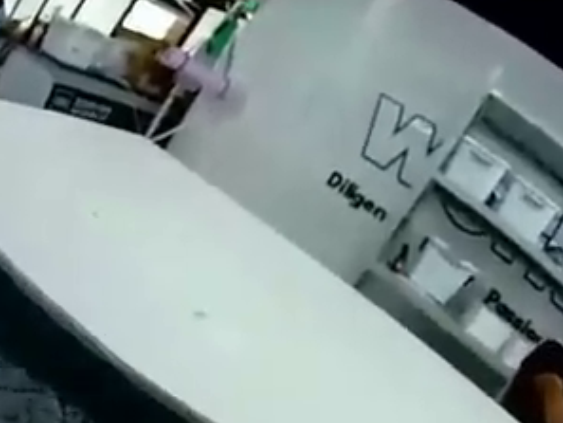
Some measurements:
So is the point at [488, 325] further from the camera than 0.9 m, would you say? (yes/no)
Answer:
yes
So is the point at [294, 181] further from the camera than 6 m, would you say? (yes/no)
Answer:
no
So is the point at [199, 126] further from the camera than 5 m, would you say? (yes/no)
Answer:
no
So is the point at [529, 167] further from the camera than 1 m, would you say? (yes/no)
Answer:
yes
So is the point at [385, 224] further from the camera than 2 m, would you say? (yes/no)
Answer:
yes
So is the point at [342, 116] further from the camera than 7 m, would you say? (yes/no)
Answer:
no
